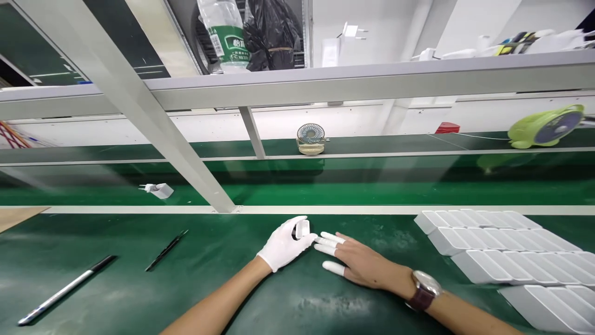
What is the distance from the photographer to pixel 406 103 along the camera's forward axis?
1.67 meters

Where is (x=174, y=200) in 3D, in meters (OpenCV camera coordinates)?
(-0.552, 0.186, 0.637)

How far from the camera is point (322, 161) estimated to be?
970 mm

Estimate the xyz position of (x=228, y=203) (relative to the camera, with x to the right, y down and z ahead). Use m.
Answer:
(-0.235, 0.149, 0.477)

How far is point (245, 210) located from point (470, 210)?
660 mm

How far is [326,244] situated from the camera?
351mm

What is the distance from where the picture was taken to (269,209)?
0.50 m

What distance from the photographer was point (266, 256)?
0.988 ft

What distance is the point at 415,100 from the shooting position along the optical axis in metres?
1.61

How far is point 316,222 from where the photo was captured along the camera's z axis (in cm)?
43.0

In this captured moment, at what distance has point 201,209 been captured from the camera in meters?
0.51

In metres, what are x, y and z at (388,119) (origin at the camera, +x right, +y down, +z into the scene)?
(1.315, -0.975, 2.160)

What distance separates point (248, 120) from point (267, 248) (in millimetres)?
649

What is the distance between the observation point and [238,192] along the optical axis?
54.9 cm
